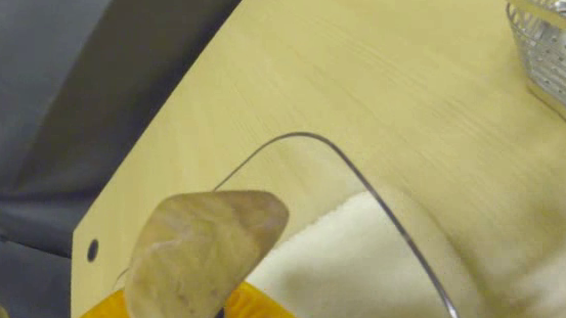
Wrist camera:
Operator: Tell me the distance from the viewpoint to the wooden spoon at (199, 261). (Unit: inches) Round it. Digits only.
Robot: 3
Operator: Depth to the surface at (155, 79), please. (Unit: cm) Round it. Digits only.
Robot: 54
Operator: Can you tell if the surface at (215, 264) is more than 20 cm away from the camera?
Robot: No.
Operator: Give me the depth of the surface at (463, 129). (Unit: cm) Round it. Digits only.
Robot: 22
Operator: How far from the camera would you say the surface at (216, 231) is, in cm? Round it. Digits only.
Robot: 9
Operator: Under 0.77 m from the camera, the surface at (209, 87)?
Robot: Yes.
